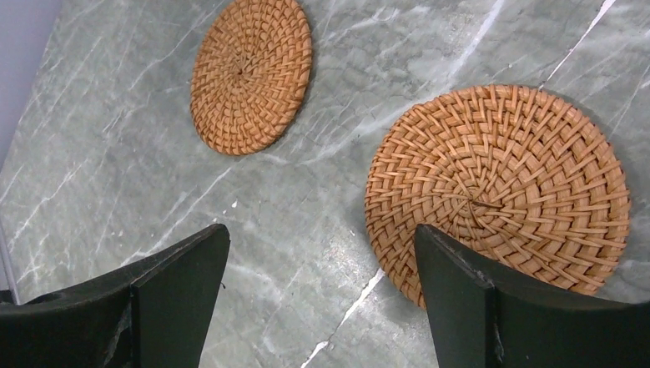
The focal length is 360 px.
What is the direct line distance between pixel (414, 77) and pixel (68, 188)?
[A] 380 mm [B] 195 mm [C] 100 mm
[A] 380 mm
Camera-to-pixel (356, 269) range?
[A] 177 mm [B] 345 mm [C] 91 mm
[A] 177 mm
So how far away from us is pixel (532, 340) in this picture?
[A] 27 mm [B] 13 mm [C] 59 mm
[C] 59 mm
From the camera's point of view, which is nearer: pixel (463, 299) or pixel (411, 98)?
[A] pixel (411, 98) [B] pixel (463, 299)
[B] pixel (463, 299)
